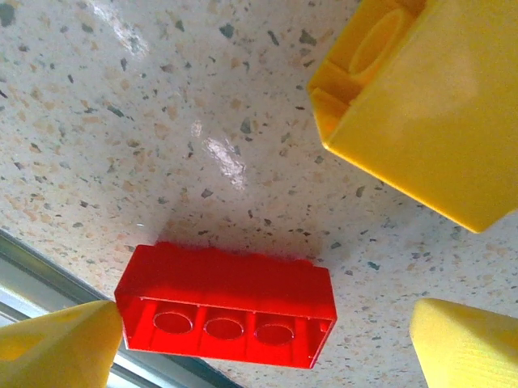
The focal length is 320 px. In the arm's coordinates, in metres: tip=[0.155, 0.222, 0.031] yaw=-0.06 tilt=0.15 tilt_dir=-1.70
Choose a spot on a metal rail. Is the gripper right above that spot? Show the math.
Metal rail: at (32, 279)
Spot straight below the gripper: (264, 314)
Error right in the image: about -0.091 m
Error up in the image: about -0.015 m, after correcting for the viewing angle (in raw pixels, the point is above the landing spot)
Image right, in the arm's axes = (cos(yaw), sin(yaw)) = (cos(-0.06), sin(-0.06)) = (0.998, -0.060)
Image up, in the arm's axes = (-sin(yaw), cos(yaw)) = (0.060, 0.998)
Move = error right * image right + error up * image up = -0.091 * (0.998, -0.060) + (-0.015) * (0.060, 0.998) = (-0.092, -0.010) m
Target = tip + move = (0.155, 0.222) + (-0.092, -0.010) = (0.063, 0.212) m
Distance to move = sqrt((-0.092)^2 + (-0.010)^2) = 0.093 m
Lined up (within 0.02 m)? 0.093 >= 0.02, so no
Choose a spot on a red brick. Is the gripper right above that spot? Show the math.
Red brick: at (227, 307)
Spot straight below the gripper: (264, 314)
Error right in the image: about -0.010 m
Error up in the image: about 0.006 m
Image right, in the arm's axes = (cos(yaw), sin(yaw)) = (cos(-0.06), sin(-0.06)) = (0.998, -0.060)
Image up, in the arm's axes = (-sin(yaw), cos(yaw)) = (0.060, 0.998)
Move = error right * image right + error up * image up = -0.010 * (0.998, -0.060) + 0.006 * (0.060, 0.998) = (-0.010, 0.007) m
Target = tip + move = (0.155, 0.222) + (-0.010, 0.007) = (0.145, 0.229) m
Distance to move = sqrt((-0.010)^2 + 0.007^2) = 0.012 m
Lined up (within 0.02 m)? 0.012 < 0.02, so yes
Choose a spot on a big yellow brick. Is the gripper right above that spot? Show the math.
Big yellow brick: at (421, 106)
Spot straight below the gripper: (264, 314)
Error right in the image: about 0.024 m
Error up in the image: about 0.066 m
Image right, in the arm's axes = (cos(yaw), sin(yaw)) = (cos(-0.06), sin(-0.06)) = (0.998, -0.060)
Image up, in the arm's axes = (-sin(yaw), cos(yaw)) = (0.060, 0.998)
Move = error right * image right + error up * image up = 0.024 * (0.998, -0.060) + 0.066 * (0.060, 0.998) = (0.028, 0.064) m
Target = tip + move = (0.155, 0.222) + (0.028, 0.064) = (0.183, 0.286) m
Distance to move = sqrt(0.028^2 + 0.064^2) = 0.070 m
Lined up (within 0.02 m)? 0.070 >= 0.02, so no
